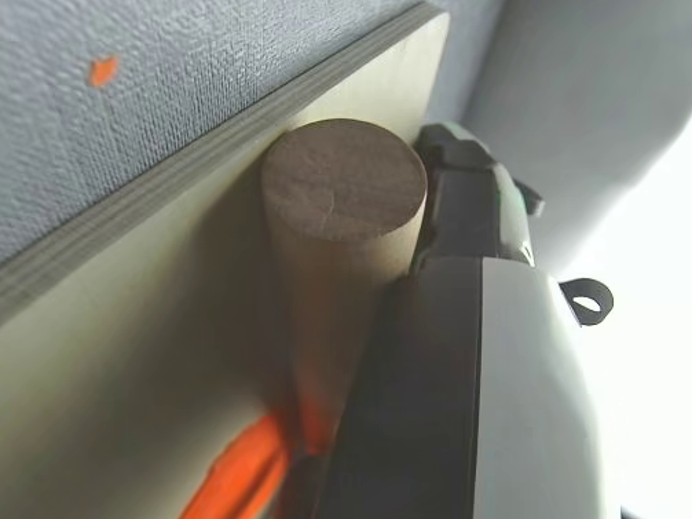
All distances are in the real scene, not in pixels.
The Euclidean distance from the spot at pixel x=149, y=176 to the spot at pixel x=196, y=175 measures 0.007 m.
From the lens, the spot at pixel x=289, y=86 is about 0.105 m away.
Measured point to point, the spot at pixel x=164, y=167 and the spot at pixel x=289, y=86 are 0.036 m apart.
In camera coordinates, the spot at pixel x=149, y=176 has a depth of 0.082 m.
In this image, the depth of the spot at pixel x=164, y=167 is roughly 0.084 m.
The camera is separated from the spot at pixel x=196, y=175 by 0.084 m.
